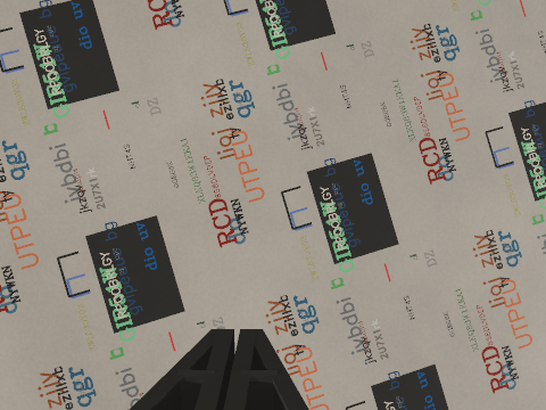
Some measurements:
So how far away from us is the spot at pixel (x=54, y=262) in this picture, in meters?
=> 0.190 meters or so.
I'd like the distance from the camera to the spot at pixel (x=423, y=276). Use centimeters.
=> I'd say 20.0 centimeters.
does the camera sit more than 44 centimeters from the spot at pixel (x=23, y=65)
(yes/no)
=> no
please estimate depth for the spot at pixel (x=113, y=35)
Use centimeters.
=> The camera is 19.4 centimeters from the spot at pixel (x=113, y=35).
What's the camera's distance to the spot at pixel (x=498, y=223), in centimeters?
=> The depth is 20.3 centimeters.
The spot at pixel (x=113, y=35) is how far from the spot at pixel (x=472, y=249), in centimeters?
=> My estimate is 12.6 centimeters.
